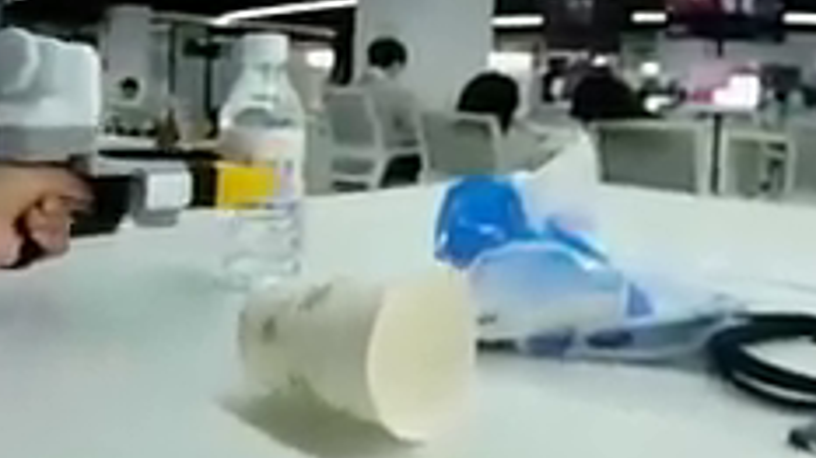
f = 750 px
| greater camera distance (the bottle at (260, 124), the white paper cup) | The bottle. |
| the white paper cup aperture needed | 5.6 centimetres. |
